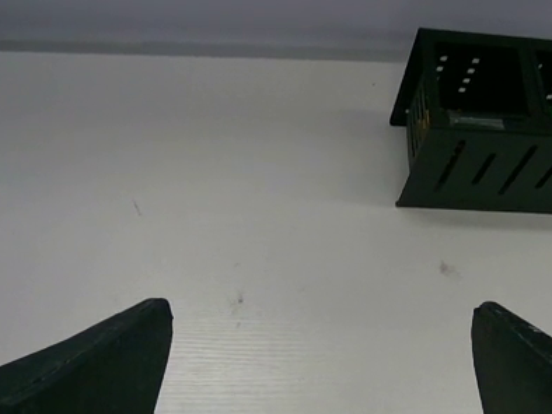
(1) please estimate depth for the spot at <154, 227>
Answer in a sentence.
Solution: The distance between the lens and the spot at <154, 227> is 51.8 centimeters.
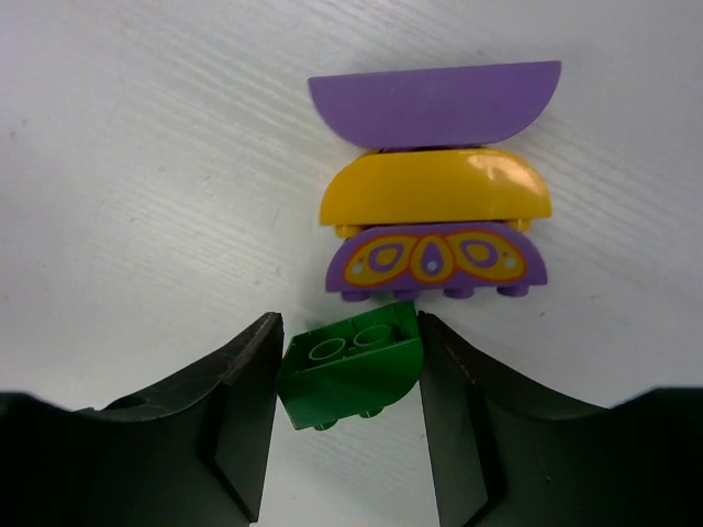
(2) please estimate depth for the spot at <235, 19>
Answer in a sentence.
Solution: The distance between the lens and the spot at <235, 19> is 13.8 centimeters.
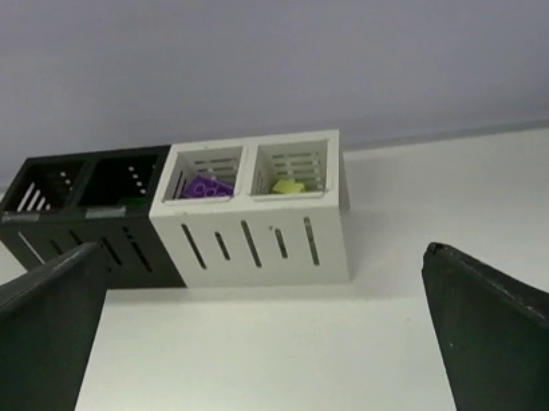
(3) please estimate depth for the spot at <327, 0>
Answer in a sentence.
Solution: The distance between the lens and the spot at <327, 0> is 59.3 centimeters.
